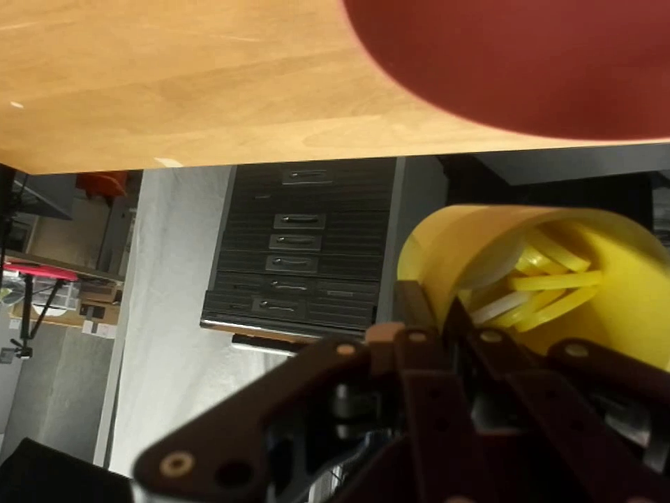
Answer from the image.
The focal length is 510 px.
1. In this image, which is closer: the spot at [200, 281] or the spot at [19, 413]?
the spot at [200, 281]
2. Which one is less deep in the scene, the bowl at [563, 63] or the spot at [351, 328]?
the bowl at [563, 63]
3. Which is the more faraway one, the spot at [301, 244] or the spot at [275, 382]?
the spot at [301, 244]
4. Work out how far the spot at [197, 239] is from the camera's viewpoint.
2.03 metres
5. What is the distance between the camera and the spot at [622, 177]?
1.68 metres
